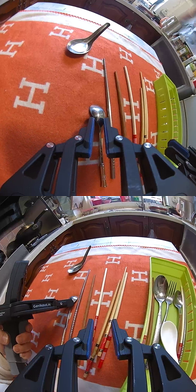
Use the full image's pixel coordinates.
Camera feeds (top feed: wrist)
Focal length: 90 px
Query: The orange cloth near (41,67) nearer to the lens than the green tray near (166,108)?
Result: yes
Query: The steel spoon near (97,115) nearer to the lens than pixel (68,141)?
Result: no
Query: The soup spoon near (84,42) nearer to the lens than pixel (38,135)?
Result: no
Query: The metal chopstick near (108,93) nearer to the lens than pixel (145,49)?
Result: yes
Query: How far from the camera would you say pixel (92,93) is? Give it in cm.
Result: Looks like 14.3 cm.
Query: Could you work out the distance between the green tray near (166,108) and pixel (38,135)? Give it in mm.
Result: Best guess: 267 mm.
